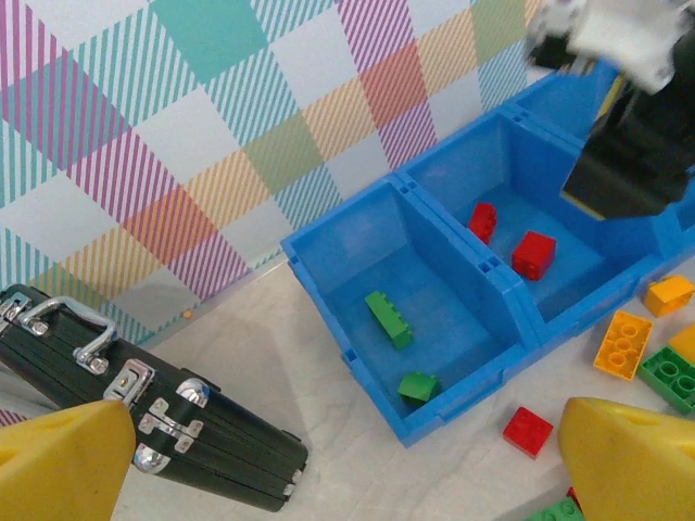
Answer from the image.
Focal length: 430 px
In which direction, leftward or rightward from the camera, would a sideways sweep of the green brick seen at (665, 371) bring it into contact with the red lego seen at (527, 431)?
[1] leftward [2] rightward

1

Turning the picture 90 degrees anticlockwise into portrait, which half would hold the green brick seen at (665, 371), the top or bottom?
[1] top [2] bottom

1

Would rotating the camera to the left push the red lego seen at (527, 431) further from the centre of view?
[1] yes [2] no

1

